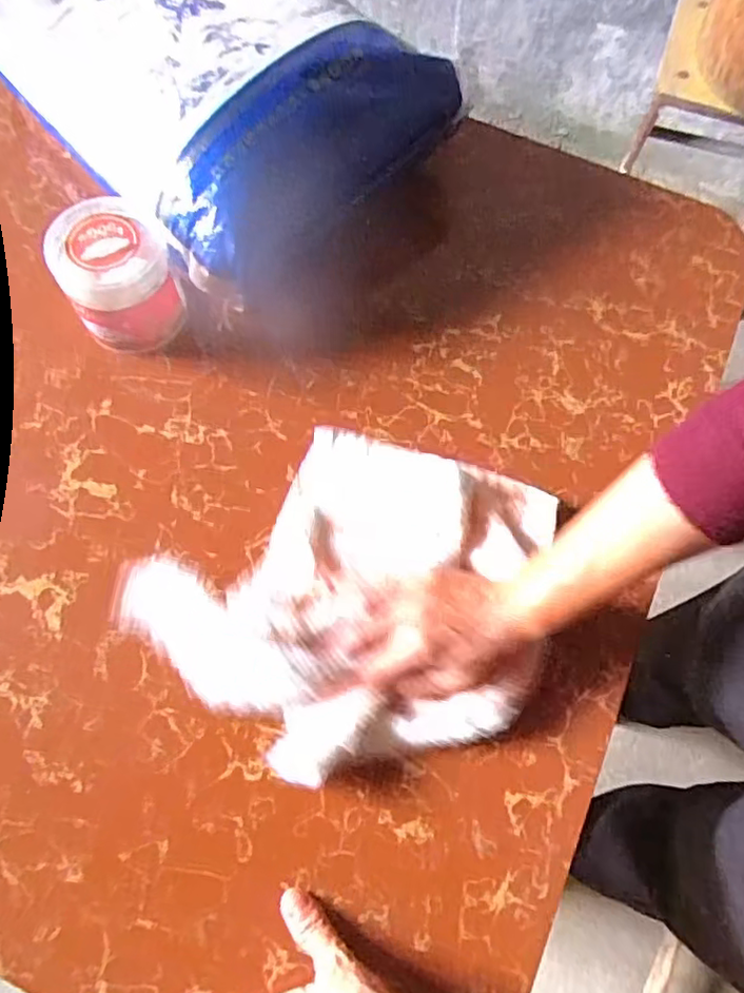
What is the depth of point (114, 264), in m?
0.476
